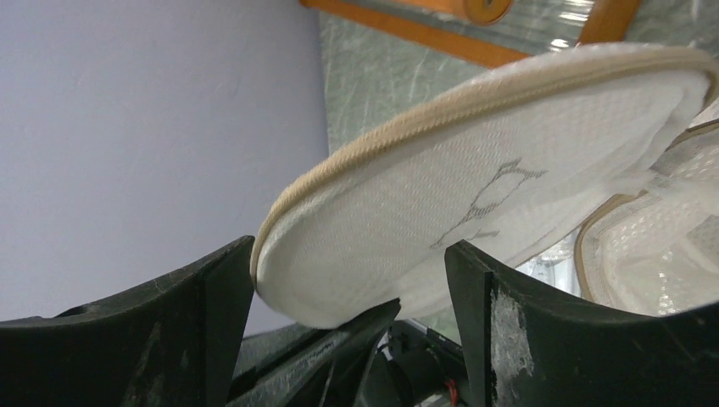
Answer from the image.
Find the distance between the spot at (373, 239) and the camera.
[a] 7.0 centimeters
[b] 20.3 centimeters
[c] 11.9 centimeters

[c] 11.9 centimeters

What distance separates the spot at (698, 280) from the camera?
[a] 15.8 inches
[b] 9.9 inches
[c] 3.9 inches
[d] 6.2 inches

[b] 9.9 inches

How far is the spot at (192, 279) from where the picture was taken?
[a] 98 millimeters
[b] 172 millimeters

[a] 98 millimeters

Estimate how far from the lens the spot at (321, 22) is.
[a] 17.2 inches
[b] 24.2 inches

[b] 24.2 inches

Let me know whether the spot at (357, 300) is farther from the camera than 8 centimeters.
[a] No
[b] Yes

[b] Yes

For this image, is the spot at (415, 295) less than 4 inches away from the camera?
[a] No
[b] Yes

[a] No

